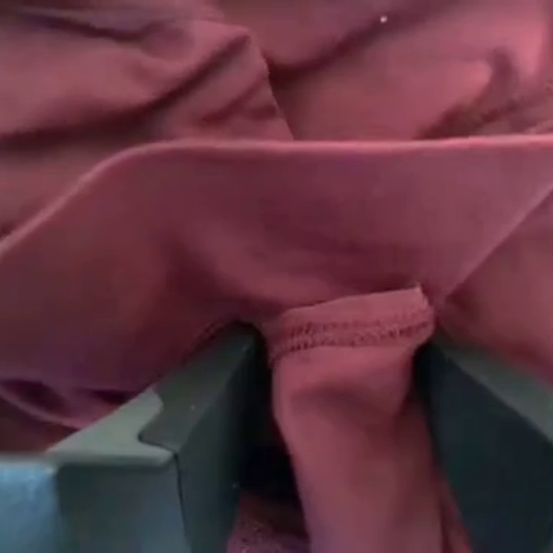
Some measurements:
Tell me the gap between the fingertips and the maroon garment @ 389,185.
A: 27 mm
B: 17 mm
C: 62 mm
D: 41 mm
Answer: D
